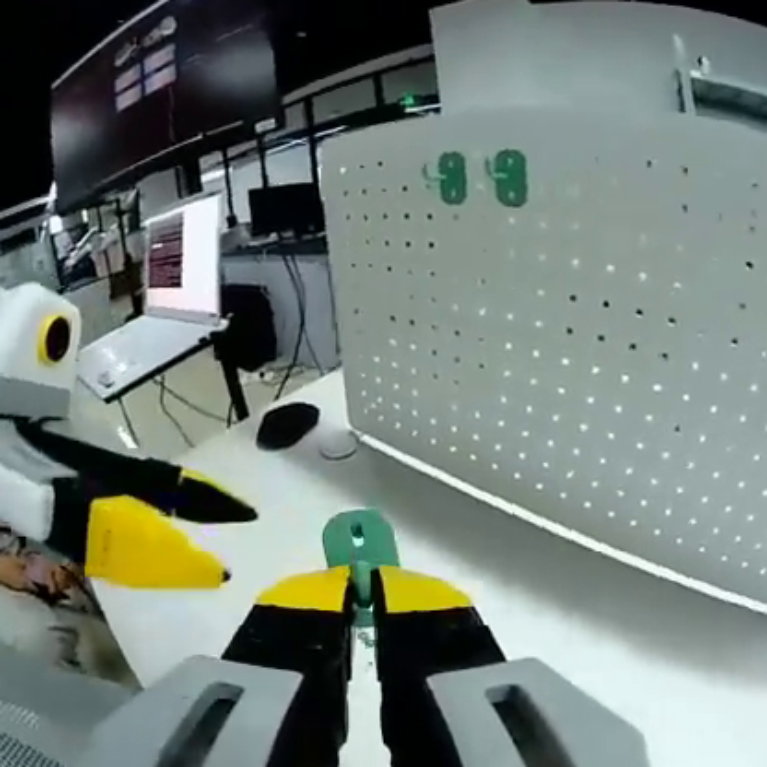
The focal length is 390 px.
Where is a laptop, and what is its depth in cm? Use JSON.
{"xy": [181, 240], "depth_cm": 67.7}
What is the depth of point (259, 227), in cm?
269.4
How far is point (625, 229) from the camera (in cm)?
20.0
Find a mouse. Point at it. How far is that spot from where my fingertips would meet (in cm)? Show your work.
Where the fingertips would meet: at (391, 543), depth ≈ 12.8 cm
Mouse: at (284, 424), depth ≈ 55.1 cm
Ahead = object depth - fingertip depth = 55.1 - 12.8 = 42.3 cm
Right of the fingertips ≈ -11.7 cm
Down from the fingertips ≈ 0.2 cm
Distance = √(ahead² + right² + down²) = √(42.3² + (-11.7)² + 0.2²) = 43.9 cm
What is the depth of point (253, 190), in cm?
251.6
